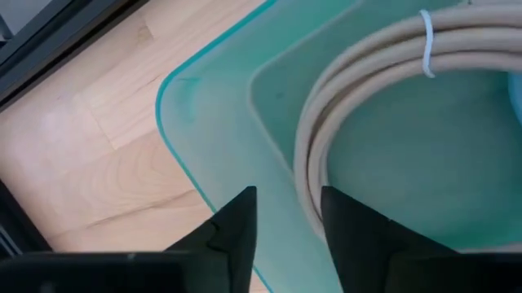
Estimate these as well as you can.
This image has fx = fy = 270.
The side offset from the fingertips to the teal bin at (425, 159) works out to 6 centimeters right.
